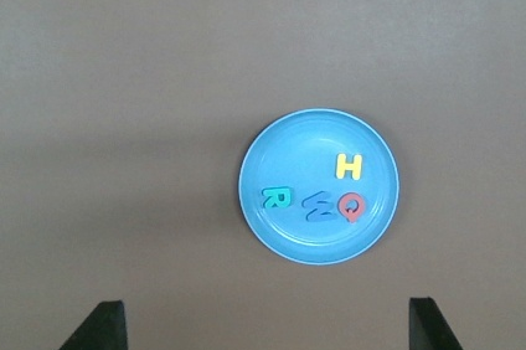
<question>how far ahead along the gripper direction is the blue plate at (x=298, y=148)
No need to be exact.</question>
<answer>44 cm along the approach axis.</answer>
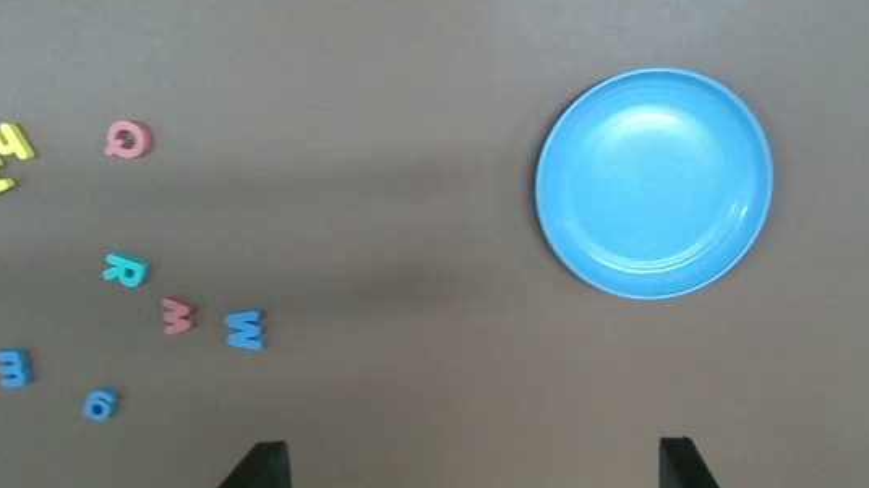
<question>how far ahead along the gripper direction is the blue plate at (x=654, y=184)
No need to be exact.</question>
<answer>39 cm along the approach axis.</answer>
